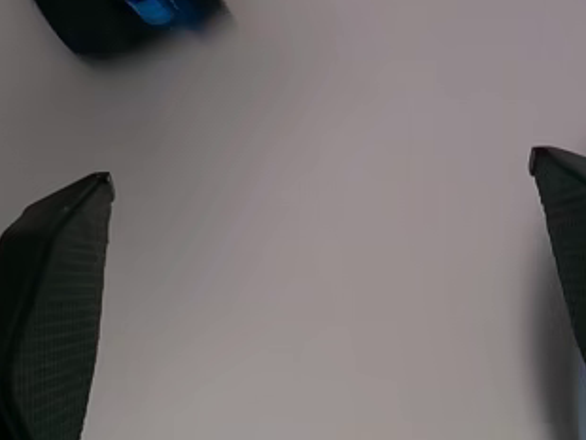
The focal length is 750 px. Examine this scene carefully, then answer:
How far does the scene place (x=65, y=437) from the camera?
98 mm

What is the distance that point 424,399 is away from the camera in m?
0.262

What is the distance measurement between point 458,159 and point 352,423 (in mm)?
101

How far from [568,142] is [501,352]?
0.274 ft

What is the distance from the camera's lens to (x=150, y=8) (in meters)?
0.237

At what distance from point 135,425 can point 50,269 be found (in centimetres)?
15.5

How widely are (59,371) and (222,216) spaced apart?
0.513ft

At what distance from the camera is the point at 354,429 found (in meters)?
0.255

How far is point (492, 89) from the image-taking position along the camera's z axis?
0.920 ft

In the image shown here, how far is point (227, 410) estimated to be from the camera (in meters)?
0.246

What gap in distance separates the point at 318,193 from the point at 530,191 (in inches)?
3.20

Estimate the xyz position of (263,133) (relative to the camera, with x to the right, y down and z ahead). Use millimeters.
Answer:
(-10, -30, 258)

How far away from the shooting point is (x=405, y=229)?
26.7 cm

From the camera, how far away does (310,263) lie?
0.258 m

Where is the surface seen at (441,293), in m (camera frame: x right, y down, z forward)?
(0.052, 0.026, 0.268)

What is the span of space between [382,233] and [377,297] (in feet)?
0.073

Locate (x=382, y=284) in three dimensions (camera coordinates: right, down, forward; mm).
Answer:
(31, 22, 263)

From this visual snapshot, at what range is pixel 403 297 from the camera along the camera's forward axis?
0.264 m
